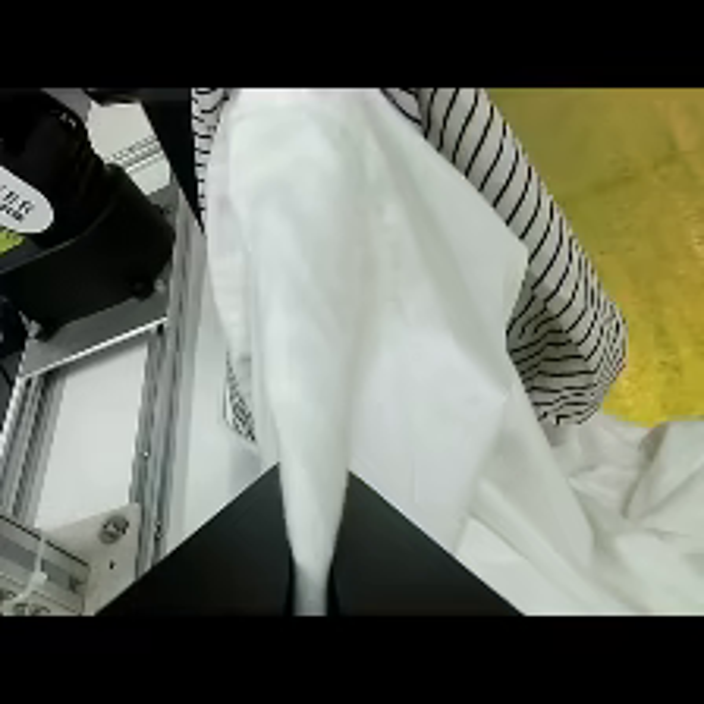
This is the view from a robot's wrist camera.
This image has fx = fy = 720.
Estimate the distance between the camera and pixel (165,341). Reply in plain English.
The image puts pixel (165,341) at a depth of 55.8 cm.
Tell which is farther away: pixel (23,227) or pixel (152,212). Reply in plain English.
Ranking pixel (23,227) and pixel (152,212) by depth, the farther comes out as pixel (152,212).
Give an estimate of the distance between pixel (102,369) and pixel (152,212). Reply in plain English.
Pixel (102,369) and pixel (152,212) are 14.0 cm apart.
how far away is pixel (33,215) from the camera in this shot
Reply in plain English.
Seen from the camera, pixel (33,215) lies at a depth of 51.8 cm.
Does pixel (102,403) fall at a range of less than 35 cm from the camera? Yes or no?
no
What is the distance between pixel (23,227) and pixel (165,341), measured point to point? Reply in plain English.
distance from pixel (23,227) to pixel (165,341) is roughly 12.9 cm
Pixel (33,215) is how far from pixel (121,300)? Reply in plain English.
The actual distance between pixel (121,300) and pixel (33,215) is close to 9.9 cm.
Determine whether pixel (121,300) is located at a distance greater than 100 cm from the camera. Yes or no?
no
